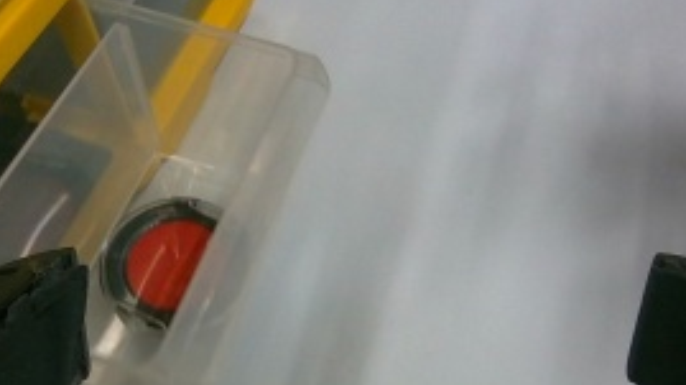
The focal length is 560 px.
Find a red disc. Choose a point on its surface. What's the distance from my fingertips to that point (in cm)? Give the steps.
Where the fingertips would meet: pixel (353, 286), depth: about 11.4 cm
Red disc: pixel (169, 248), depth: about 22.9 cm
Forward = object depth - fingertip depth = 22.9 - 11.4 = 11.5 cm
Right of the fingertips: about -6.6 cm
Down from the fingertips: about -0.8 cm
Distance = sqrt(forward^2 + right^2 + down^2) = sqrt(11.5^2 + (-6.6)^2 + (-0.8)^2) = 13.3 cm
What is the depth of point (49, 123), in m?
0.176
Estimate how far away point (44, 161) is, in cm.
18.1
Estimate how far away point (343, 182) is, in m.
0.286
